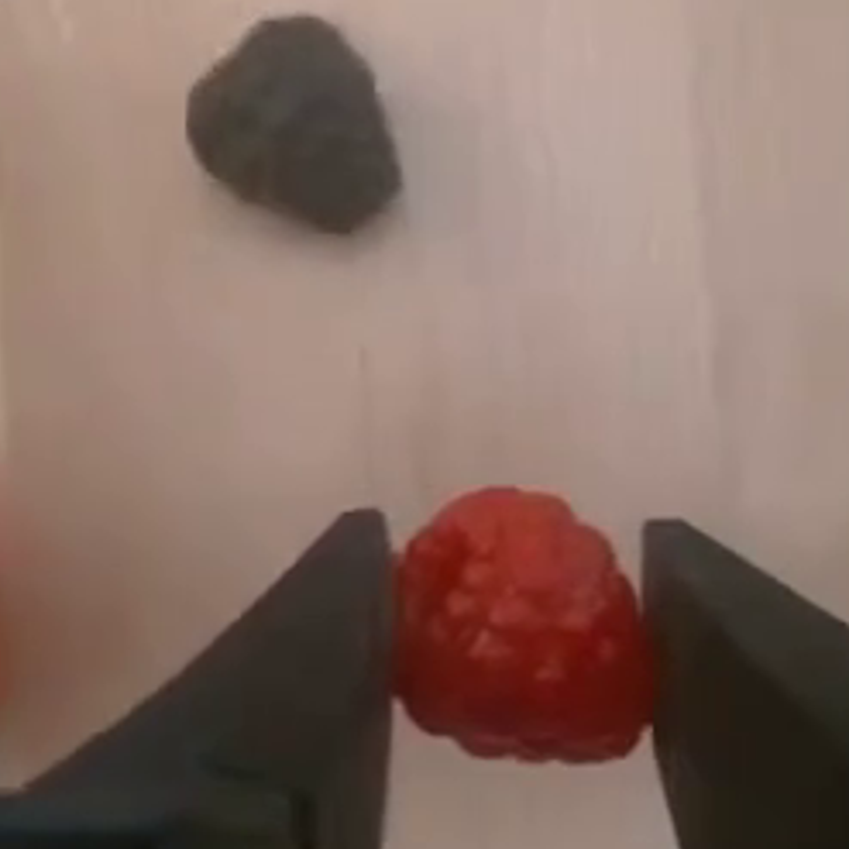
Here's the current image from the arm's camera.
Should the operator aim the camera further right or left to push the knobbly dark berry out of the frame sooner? Right
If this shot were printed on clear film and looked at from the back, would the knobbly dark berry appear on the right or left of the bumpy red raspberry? Right
